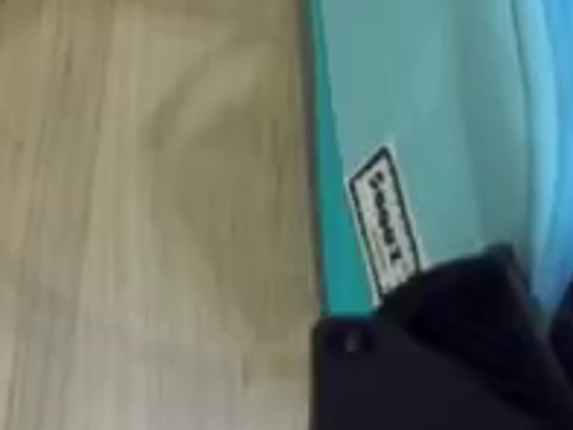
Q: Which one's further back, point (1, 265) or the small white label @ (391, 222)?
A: point (1, 265)
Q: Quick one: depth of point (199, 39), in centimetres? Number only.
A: 32
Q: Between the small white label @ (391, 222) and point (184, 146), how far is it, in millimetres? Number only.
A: 96
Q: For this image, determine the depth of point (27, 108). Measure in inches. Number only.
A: 12
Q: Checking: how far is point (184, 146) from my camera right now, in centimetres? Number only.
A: 30
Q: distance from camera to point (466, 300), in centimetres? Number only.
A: 15
